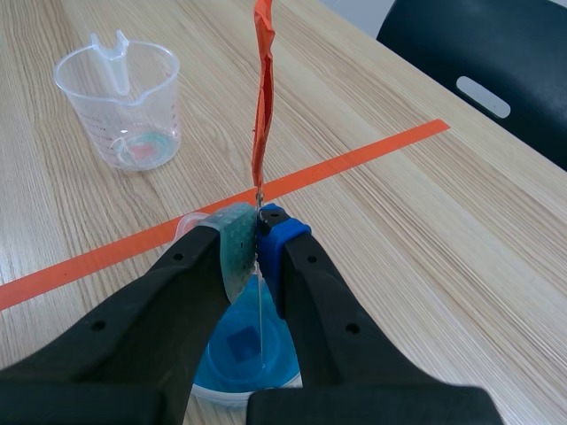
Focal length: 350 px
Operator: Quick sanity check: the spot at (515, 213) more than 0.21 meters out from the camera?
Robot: yep
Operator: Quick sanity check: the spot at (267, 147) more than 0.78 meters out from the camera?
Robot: nope
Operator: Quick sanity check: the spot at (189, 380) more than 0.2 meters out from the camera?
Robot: nope
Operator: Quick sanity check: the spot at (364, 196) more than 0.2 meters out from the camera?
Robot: yep
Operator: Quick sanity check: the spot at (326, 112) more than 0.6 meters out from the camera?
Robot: nope
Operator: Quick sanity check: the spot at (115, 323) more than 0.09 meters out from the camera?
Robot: nope
